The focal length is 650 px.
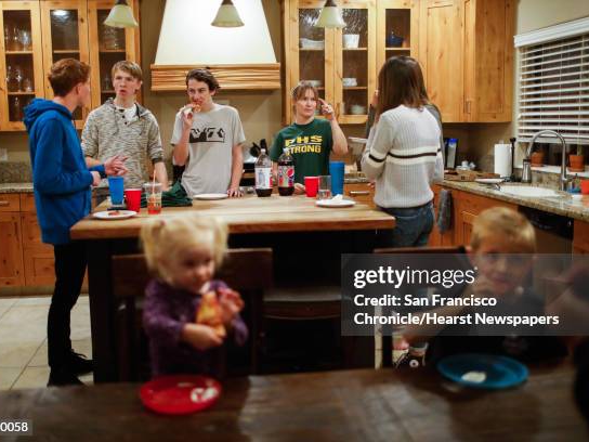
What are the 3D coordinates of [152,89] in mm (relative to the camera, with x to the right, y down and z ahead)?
(-1073, -991, 4890)

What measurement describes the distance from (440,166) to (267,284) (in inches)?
61.1

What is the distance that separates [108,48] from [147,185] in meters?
2.75

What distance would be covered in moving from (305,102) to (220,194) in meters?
0.67

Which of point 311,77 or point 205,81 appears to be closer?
point 205,81

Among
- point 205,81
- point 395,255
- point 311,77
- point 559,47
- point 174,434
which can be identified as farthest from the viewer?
point 311,77

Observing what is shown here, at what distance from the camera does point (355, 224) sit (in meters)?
2.36

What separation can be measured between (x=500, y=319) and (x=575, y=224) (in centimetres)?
201

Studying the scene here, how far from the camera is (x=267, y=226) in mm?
2321

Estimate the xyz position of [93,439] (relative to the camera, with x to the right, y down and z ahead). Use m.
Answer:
(-0.32, 0.34, 1.02)

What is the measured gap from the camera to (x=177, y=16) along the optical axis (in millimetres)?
4874

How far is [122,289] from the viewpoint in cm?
140

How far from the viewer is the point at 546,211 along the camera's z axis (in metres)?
3.21

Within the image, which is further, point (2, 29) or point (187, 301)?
point (2, 29)

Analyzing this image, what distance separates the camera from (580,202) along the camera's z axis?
10.8 ft

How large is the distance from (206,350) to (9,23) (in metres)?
4.36

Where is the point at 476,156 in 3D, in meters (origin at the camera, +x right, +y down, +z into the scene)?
(1.53, -0.54, 5.48)

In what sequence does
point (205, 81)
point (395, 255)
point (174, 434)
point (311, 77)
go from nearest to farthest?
point (174, 434), point (395, 255), point (205, 81), point (311, 77)

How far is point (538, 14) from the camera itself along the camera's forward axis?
4.47m

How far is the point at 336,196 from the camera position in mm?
2783

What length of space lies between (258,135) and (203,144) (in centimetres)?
201

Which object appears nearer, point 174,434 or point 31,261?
point 174,434

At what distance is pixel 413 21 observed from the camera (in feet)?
16.6
